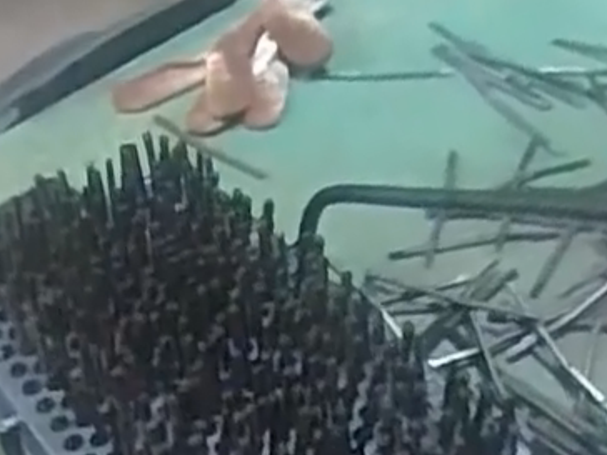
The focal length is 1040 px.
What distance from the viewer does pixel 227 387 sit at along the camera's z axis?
1.262ft

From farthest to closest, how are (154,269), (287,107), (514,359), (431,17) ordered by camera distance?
(431,17), (287,107), (514,359), (154,269)

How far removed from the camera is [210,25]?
74.4 cm

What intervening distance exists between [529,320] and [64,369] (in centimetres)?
24.1

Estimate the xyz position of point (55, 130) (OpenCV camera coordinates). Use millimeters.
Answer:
(-160, -62, 667)

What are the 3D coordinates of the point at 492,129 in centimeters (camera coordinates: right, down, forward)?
(12.0, -6.2, 66.3)

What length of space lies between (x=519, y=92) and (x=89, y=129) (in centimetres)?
28.2

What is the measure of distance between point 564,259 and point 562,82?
163 mm

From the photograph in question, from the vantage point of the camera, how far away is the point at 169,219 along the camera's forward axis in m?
0.443

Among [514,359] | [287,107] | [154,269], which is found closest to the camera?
[154,269]

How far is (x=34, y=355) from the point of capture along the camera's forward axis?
43.2cm

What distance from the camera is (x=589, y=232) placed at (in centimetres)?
58.7

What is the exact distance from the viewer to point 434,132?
0.667m

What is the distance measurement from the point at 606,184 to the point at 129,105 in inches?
12.11

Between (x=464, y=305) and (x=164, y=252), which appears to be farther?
(x=464, y=305)

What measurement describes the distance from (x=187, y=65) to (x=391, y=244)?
0.703 ft

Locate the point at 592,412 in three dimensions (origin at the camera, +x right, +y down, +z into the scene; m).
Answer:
(0.137, 0.087, 0.499)

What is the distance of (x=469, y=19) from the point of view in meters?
0.776

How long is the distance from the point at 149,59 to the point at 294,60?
0.339ft

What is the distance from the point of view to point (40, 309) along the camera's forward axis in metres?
0.433

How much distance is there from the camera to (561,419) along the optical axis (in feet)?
1.641

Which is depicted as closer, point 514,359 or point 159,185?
point 159,185

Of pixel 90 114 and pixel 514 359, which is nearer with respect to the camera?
pixel 514 359
